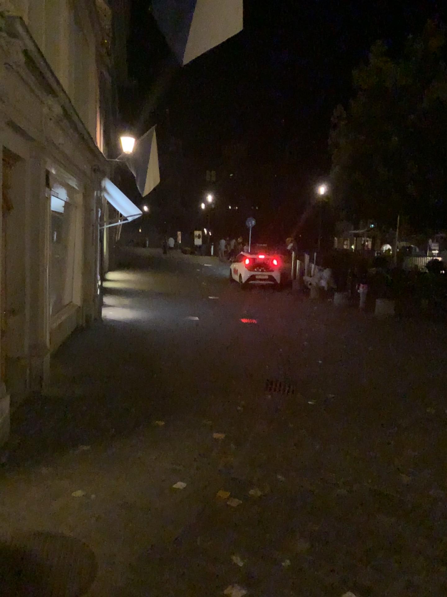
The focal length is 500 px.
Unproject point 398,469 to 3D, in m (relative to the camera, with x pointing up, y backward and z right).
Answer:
(-1.34, -3.76, 1.33)

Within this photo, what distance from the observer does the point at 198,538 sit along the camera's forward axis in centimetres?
273

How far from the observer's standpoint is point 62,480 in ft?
10.8

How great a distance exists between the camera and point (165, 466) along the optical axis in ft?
11.9

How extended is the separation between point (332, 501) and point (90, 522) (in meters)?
1.51

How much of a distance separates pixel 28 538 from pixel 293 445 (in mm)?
2235

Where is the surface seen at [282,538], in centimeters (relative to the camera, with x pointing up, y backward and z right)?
(-137, -277, 33)

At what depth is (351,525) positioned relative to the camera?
2.94 metres

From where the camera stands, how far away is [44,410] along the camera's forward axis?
4.69 metres

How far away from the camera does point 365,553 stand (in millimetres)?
2674

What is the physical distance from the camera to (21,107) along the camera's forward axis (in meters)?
4.20

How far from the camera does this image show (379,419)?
489cm

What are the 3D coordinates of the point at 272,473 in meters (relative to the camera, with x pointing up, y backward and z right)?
(-1.32, -3.61, 0.36)

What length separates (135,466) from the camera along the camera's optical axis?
3592mm
